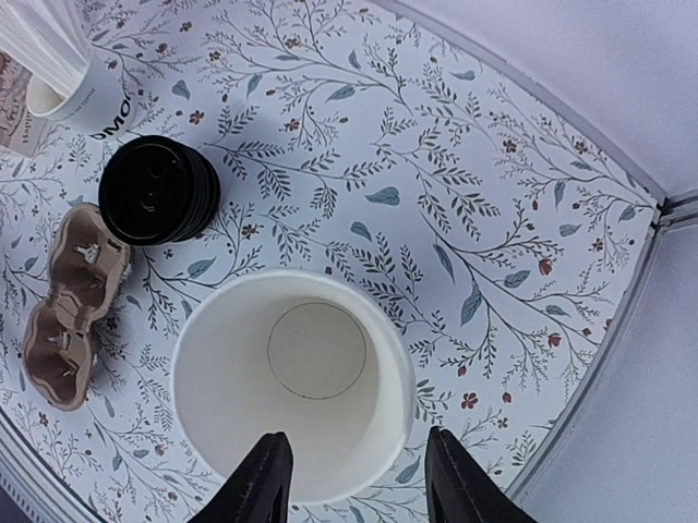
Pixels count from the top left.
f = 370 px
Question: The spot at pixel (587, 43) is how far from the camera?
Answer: The depth is 268mm.

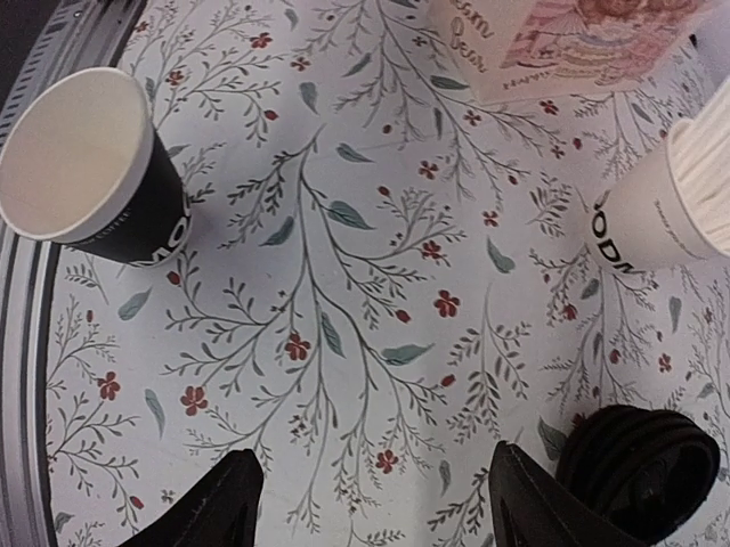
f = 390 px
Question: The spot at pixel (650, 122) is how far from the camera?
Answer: The depth is 303mm.

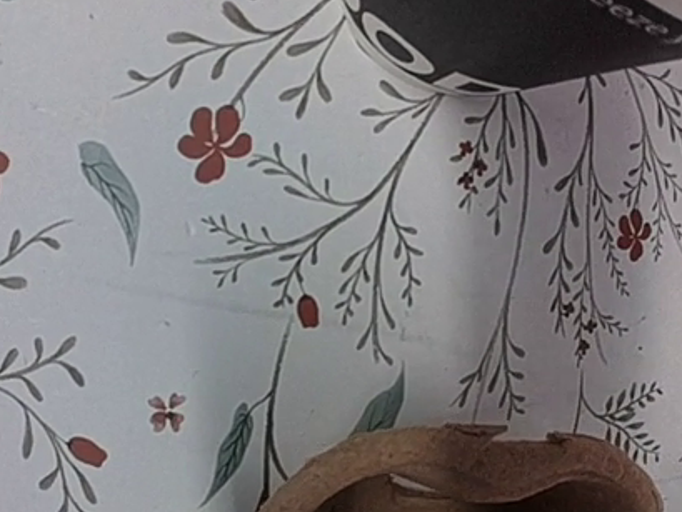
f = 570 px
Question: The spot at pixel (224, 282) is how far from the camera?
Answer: The depth is 138mm.

